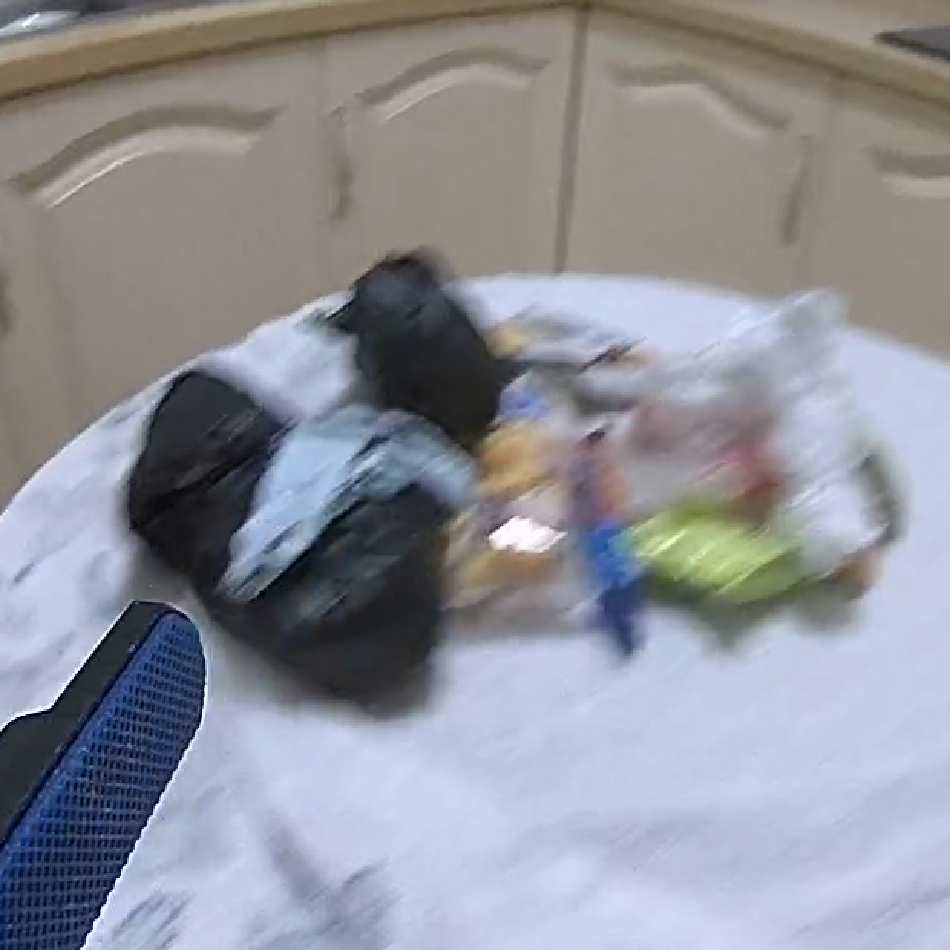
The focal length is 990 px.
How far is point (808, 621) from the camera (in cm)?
34.0
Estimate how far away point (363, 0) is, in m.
1.10
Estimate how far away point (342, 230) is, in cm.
122.2
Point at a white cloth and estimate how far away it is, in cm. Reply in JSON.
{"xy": [792, 834], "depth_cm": 25.8}
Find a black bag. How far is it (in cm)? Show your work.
Pixel: (426, 363)
Edge pixels: (363, 276), (482, 437)
Size in the image = √((482 - 363)² + (437 - 276)²) = 200 px
Physical size ≈ 8.5 cm
Depth = focal length · physical size / size in the image = 990 · 8.5 / 200 = 42.1 cm
